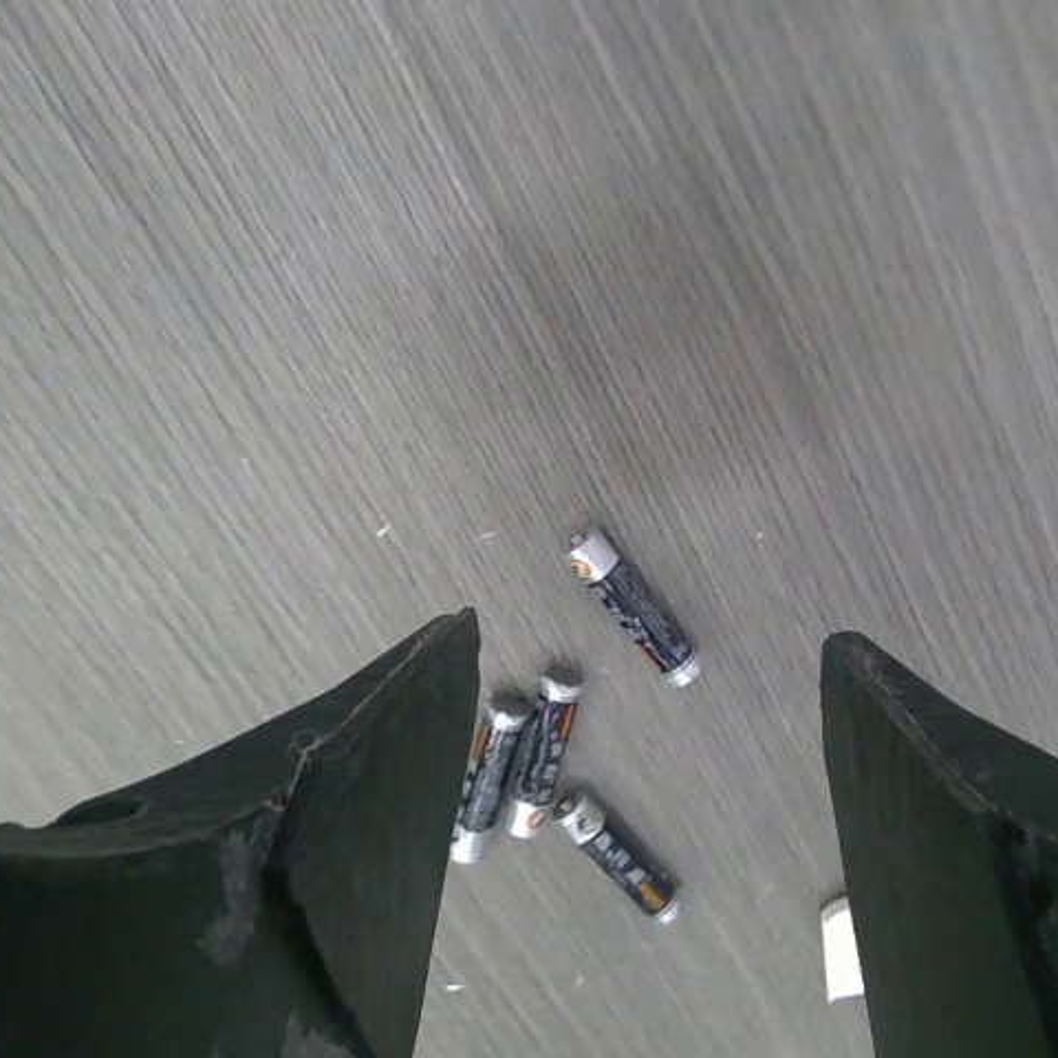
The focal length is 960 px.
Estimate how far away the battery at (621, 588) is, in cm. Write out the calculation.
Real size ≈ 4.5 cm
Endpoints: (577, 533), (693, 678)
Apparent size = √((693 − 577)² + (678 − 533)²) = 186 px
Distance from the camera = focal length × real size ÷ apparent size = 960 × 4.5 ÷ 186 = 23.2 cm
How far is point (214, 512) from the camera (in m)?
0.210
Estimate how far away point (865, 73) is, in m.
0.196
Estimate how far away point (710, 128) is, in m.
0.196
